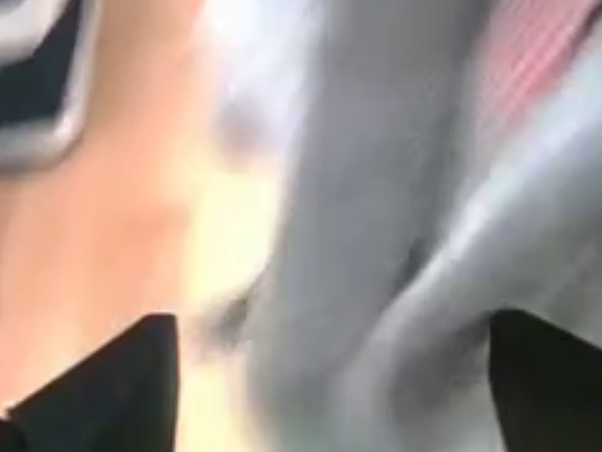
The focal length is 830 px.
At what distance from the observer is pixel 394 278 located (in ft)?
0.408

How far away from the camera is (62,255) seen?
400 mm

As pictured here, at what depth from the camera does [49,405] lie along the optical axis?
0.252 ft

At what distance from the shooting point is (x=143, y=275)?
0.392 m

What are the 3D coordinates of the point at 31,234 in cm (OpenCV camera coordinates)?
(-13.6, 0.4, 40.8)

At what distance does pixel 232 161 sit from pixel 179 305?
8.5 cm

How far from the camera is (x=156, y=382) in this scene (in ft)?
0.288

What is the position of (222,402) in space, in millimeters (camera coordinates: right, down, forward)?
(-35, 76, 357)

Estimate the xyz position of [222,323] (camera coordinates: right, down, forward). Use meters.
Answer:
(-0.037, 0.044, 0.375)

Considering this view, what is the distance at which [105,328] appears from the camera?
0.379 m

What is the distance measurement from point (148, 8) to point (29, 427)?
44.8 centimetres

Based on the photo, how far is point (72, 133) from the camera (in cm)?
41.1

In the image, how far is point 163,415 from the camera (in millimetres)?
93

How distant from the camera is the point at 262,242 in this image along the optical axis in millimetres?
398

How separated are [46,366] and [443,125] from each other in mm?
296
